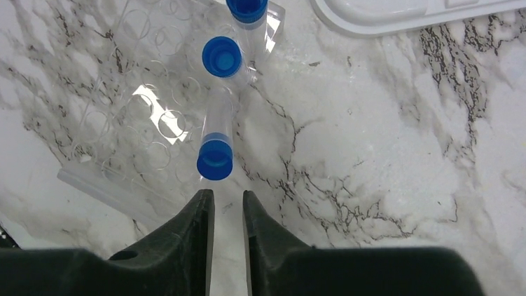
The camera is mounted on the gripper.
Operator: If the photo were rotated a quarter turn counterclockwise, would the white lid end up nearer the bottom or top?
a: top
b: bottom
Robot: a
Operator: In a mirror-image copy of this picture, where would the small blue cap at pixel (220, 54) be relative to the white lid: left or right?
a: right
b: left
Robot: a
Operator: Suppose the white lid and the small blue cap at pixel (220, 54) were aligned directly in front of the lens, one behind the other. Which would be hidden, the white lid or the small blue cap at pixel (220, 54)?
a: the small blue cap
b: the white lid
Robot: b
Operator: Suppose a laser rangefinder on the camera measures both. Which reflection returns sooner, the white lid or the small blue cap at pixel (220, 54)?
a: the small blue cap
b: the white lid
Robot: a
